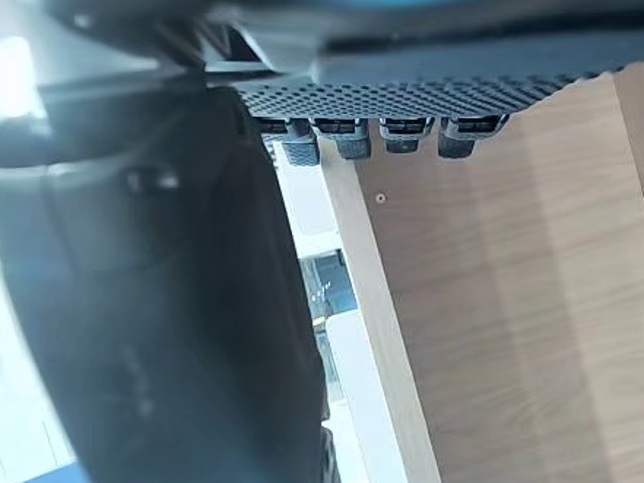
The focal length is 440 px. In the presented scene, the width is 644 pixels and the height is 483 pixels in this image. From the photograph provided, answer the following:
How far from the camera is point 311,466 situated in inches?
2.67

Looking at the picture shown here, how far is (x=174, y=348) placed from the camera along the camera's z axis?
4.9 centimetres

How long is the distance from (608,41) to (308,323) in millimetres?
58

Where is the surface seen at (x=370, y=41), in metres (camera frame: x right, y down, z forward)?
(0.006, -0.023, 0.051)

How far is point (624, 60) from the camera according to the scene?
59mm

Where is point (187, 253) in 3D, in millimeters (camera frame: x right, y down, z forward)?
(-13, 1, 47)

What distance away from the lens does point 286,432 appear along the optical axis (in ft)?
0.202

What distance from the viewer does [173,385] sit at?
50 millimetres

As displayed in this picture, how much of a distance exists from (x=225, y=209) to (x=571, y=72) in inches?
2.08

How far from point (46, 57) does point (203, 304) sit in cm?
2.8

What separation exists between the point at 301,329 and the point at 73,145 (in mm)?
36

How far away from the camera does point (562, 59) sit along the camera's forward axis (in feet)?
0.186

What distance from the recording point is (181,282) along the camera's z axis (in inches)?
1.85

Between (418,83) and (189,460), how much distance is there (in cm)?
5.9

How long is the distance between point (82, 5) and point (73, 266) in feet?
0.079

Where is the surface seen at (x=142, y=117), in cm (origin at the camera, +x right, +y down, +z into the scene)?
(-1.7, -1.2, 4.6)

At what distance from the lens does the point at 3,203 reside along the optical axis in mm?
43

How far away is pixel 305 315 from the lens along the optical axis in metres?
0.070
